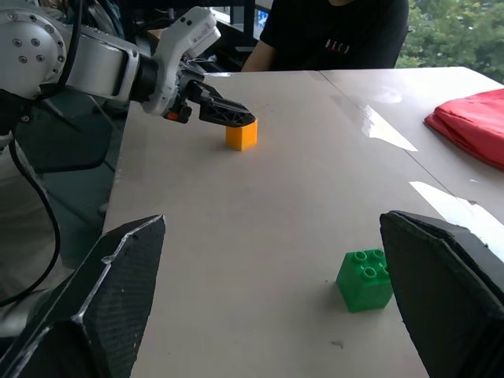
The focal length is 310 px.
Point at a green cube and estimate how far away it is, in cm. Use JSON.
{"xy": [363, 279], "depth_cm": 22.8}
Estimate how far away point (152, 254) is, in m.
0.09
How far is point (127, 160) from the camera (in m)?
0.39
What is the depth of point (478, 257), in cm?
6.6
